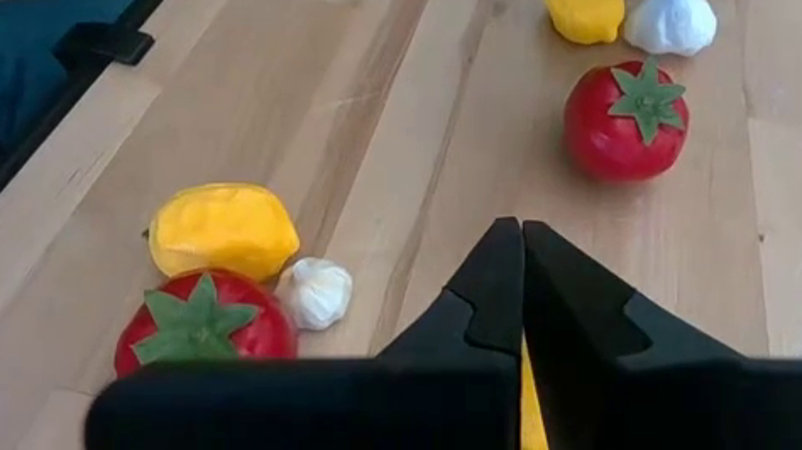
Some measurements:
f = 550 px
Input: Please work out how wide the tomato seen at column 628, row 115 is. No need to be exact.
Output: 0.06 m
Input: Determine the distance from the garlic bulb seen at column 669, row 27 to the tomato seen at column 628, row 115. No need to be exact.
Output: 0.12 m
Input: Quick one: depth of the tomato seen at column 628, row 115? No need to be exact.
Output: 0.28 m
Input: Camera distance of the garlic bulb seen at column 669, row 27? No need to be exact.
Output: 0.37 m
